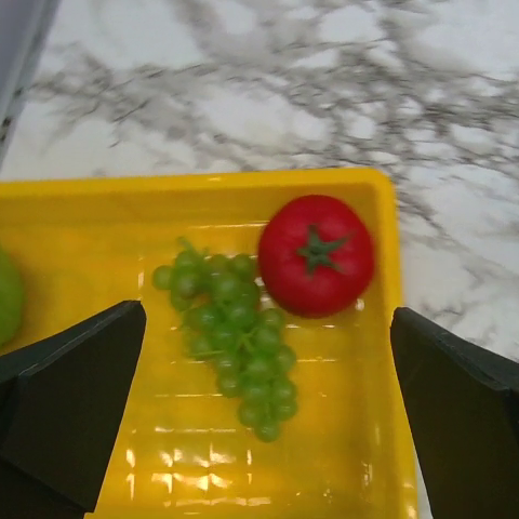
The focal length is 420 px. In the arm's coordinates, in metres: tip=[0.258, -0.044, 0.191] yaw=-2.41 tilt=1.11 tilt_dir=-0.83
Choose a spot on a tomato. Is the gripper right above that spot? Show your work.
Tomato: at (316, 256)
Where the gripper would land: (276, 340)
Gap right in the picture ≈ 0.026 m
Gap up in the picture ≈ 0.048 m
Picture right, in the arm's axes = (cos(yaw), sin(yaw)) = (cos(-2.41), sin(-2.41)) = (-0.744, -0.668)
Picture up, in the arm's axes = (-sin(yaw), cos(yaw)) = (0.668, -0.744)
Move = gap right * picture right + gap up * picture up = 0.026 * (-0.744, -0.668) + 0.048 * (0.668, -0.744) = (0.013, -0.053) m
Goal = tip + move = (0.258, -0.044) + (0.013, -0.053) = (0.271, -0.097) m
Length of the move = sqrt(0.013^2 + (-0.053)^2) = 0.055 m
Lined up (within 0.02 m)? 0.055 >= 0.02, so no
